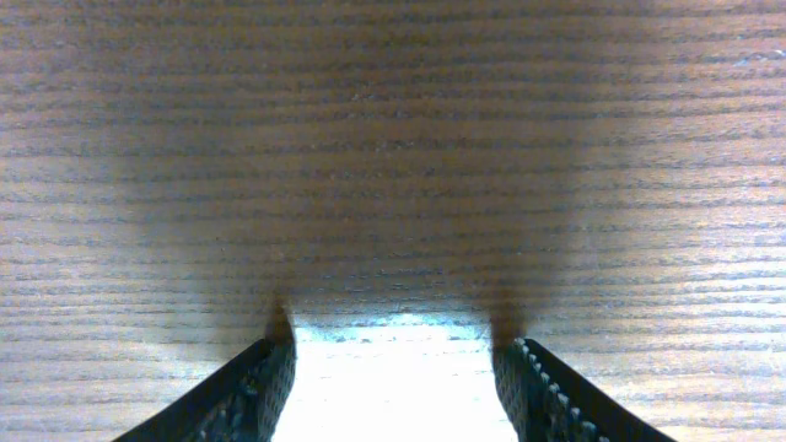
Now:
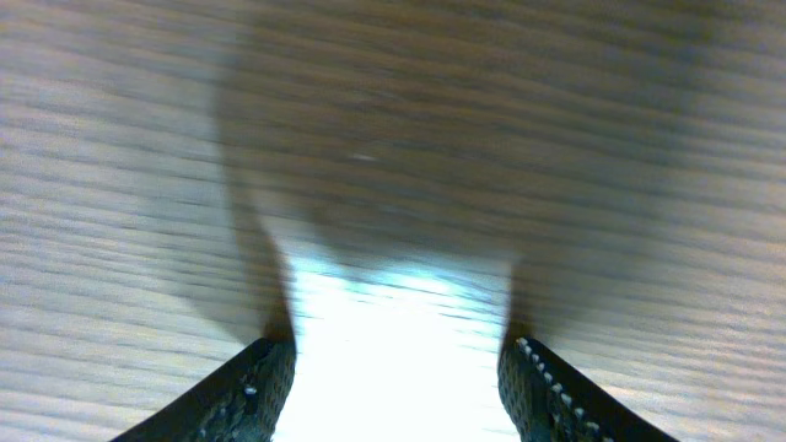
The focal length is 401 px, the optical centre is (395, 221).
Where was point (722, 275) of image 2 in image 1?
[384, 219]
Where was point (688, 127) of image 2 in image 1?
[260, 82]
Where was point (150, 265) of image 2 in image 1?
out of view
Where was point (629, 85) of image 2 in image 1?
[185, 57]
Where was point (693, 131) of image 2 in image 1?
[268, 86]
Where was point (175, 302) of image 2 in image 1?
out of view
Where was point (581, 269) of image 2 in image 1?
[243, 240]
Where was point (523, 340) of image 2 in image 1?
on the gripper
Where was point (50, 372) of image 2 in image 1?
out of view
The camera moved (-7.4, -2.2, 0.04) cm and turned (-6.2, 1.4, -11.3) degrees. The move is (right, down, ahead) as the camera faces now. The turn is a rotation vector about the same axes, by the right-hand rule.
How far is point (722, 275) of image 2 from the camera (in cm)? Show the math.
Same point in image 1: (384, 219)
Lens distortion: small
With the camera's turn undone = (384, 219) rotated by (6.2, -1.4, 11.3) degrees = (379, 173)
Disparity in x = 379 - 722 = -343 px
Pixels from centre = 379 - 395 = -16 px
Depth = (focal length * move right - pixels from centre * move ahead) / disparity = (401 * (-7.4) - (-16) * 0.04) / (-343) = (-2967.4 - (-0.64)) / (-343) = -2966.76 / (-343) = 8.6 cm
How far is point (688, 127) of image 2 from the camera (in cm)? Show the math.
Same point in image 1: (260, 82)
Lens distortion: small
With the camera's turn undone = (260, 82) rotated by (6.2, -1.4, 11.3) degrees = (278, 4)
Disparity in x = 278 - 688 = -410 px
Pixels from centre = 278 - 395 = -117 px
Depth = (focal length * move right - pixels from centre * move ahead) / disparity = (401 * (-7.4) - (-117) * 0.04) / (-410) = (-2967.4 - (-4.68)) / (-410) = -2962.72 / (-410) = 7.2 cm
